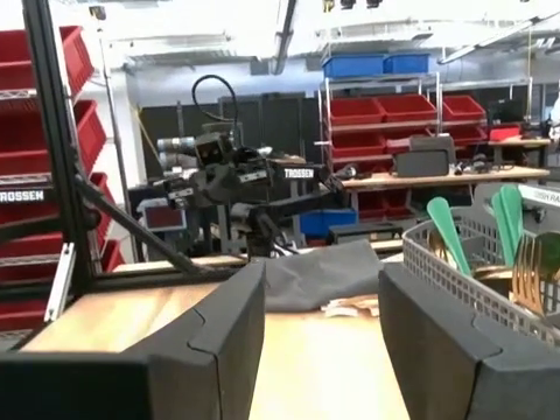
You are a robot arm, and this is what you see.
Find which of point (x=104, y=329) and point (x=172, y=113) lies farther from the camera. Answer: Comparing point (x=172, y=113) and point (x=104, y=329), the more distant object is point (x=172, y=113).
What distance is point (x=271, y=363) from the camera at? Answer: The z-distance from the camera to point (x=271, y=363) is 18.6 in.
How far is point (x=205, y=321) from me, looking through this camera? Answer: From the lens, point (x=205, y=321) is about 2.7 in away.
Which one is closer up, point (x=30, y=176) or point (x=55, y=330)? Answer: Of point (x=30, y=176) and point (x=55, y=330), nearest the camera position is point (x=55, y=330).
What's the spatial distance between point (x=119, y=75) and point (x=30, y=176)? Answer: Measured in 3D, the distance from point (x=119, y=75) to point (x=30, y=176) is 105.5 in.
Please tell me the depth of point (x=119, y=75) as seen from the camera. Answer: The depth of point (x=119, y=75) is 147.9 in.
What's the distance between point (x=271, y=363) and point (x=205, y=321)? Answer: The real-world distance between point (x=271, y=363) and point (x=205, y=321) is approximately 17.4 in.
